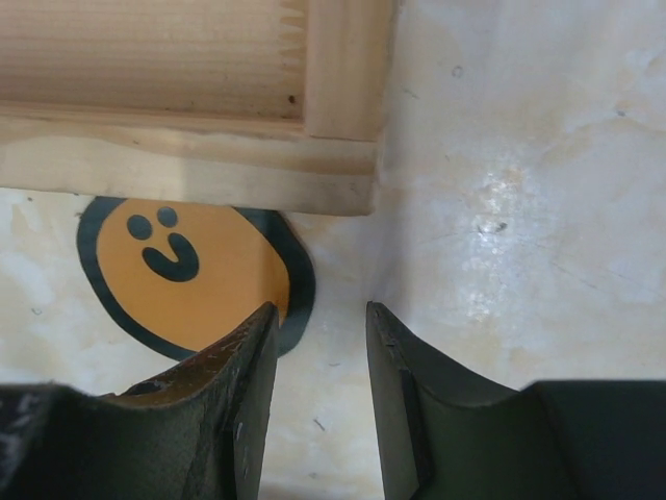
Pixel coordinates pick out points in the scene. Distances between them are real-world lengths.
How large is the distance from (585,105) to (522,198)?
0.031 metres

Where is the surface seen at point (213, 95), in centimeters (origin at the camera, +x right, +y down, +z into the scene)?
(-3.6, -4.8, 12.4)

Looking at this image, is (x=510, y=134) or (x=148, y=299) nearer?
(x=510, y=134)

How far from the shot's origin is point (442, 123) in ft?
0.409

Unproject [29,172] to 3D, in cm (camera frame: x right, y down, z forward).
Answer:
(-6.7, -1.8, 8.9)

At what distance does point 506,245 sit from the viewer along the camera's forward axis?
13.7cm

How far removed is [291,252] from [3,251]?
0.118m

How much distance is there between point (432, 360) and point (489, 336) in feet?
0.238

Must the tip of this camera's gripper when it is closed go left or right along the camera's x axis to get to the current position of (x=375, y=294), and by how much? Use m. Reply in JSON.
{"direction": "right", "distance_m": 0.019}

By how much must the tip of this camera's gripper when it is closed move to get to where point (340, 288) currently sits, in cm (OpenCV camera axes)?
(0.7, -0.8, 0.1)

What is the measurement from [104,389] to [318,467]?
103 millimetres

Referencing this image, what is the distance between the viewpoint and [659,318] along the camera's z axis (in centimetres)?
14.0

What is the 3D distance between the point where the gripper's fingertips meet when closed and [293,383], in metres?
0.041

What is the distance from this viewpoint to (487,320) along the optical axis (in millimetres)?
148

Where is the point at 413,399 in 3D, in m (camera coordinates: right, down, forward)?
(0.014, 0.025, 0.069)

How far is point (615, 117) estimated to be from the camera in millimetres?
119

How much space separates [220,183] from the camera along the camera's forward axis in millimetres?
85

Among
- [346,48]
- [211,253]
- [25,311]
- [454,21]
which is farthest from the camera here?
[25,311]

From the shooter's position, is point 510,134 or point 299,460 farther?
point 299,460

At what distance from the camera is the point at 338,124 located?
0.078 meters

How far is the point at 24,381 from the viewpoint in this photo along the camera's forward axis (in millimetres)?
186

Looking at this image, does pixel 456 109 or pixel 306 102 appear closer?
pixel 306 102

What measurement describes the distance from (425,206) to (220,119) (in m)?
0.072

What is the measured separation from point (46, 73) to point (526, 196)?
0.516 ft

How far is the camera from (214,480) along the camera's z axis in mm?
69

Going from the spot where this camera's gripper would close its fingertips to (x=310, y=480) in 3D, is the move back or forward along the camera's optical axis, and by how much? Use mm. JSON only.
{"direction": "forward", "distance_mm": 40}

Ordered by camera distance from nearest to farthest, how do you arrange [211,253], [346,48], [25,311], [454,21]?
[346,48] < [454,21] < [211,253] < [25,311]
